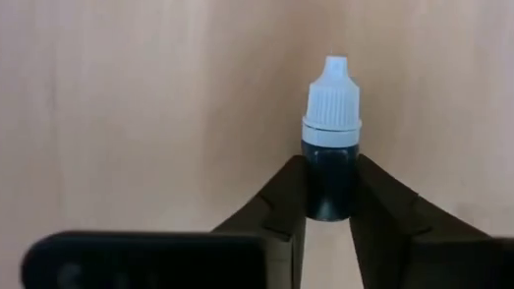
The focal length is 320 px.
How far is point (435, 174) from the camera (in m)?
0.113
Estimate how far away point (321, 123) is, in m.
0.093
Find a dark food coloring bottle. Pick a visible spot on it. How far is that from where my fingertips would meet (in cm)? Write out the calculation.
Where the fingertips would meet: at (317, 171), depth ≈ 11.0 cm
Dark food coloring bottle: at (331, 123), depth ≈ 9.3 cm
Ahead = object depth - fingertip depth = 9.3 - 11.0 = -1.7 cm
Right of the fingertips ≈ 0.3 cm
Down from the fingertips ≈ -1.7 cm
Total distance = √(ahead² + right² + down²) = √((-1.7)² + 0.3² + (-1.7)²) = 2.4 cm
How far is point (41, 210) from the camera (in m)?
0.100
